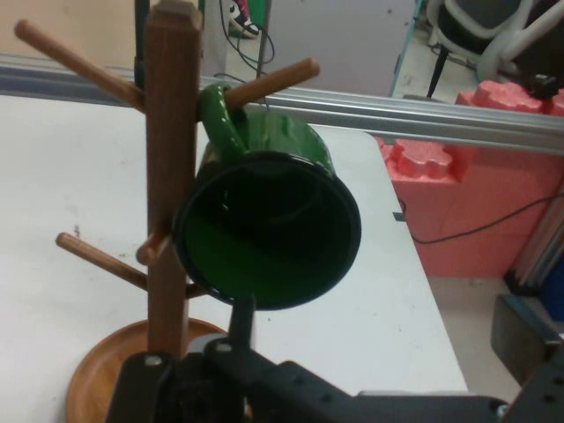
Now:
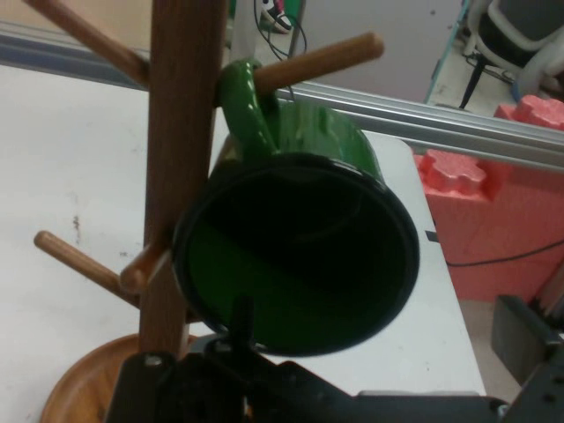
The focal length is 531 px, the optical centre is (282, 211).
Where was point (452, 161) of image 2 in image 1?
[420, 148]
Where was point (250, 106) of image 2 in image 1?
[223, 119]
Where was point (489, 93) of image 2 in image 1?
[455, 80]
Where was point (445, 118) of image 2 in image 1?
[407, 109]
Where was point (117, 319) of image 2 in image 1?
[123, 310]
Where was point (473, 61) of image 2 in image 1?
[438, 50]
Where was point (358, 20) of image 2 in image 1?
[320, 23]
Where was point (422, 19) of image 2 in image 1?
[380, 18]
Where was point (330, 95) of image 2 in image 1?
[300, 96]
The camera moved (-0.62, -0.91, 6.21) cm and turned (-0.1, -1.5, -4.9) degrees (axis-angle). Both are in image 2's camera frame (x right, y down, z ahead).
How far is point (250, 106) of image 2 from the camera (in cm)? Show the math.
Same point in image 1: (223, 119)
Lens distortion: small
Corrected for the turn = (223, 119) rotated by (0.1, 1.5, 4.9) degrees = (245, 114)
Parallax in y = 114 − 106 = 8 px, too small to triangulate
Depth ≈ 18.8 cm
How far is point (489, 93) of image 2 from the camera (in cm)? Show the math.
Same point in image 1: (455, 80)
Lens distortion: small
Corrected for the turn = (455, 80) rotated by (0.1, 1.5, 4.9) degrees = (481, 94)
Parallax in x = 481 − 489 = -8 px, too small to triangulate
Depth ≈ 254.8 cm
